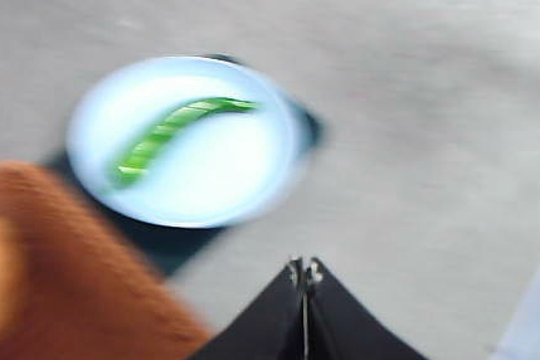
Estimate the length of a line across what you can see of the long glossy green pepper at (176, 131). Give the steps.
True size: about 13.7 cm
Opposite edges: (112, 170), (232, 98)
Size in the image = sqrt((232 - 112)^2 + (170 - 98)^2) = 140 px
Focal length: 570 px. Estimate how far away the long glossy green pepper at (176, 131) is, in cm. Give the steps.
Distance = focal length * true size / size in the image = 570 * 13.7 / 140 = 55.8 cm
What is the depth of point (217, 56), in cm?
63.6
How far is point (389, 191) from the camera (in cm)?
55.2
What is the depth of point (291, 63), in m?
0.644
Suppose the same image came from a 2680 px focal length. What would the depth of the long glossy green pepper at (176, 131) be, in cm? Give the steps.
Distance = focal length * true size / size in the image = 2680 * 13.7 / 140 = 262.3 cm
